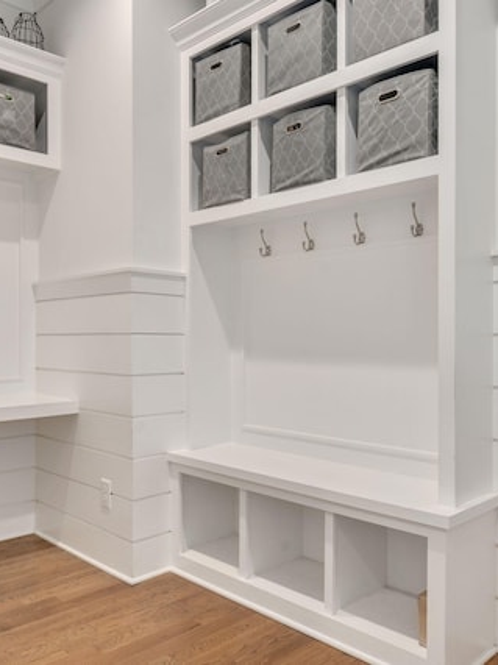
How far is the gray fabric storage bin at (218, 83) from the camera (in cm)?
255.5
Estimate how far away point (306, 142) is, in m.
2.230
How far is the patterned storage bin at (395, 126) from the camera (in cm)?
195.3
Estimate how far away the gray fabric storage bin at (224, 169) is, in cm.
254.5
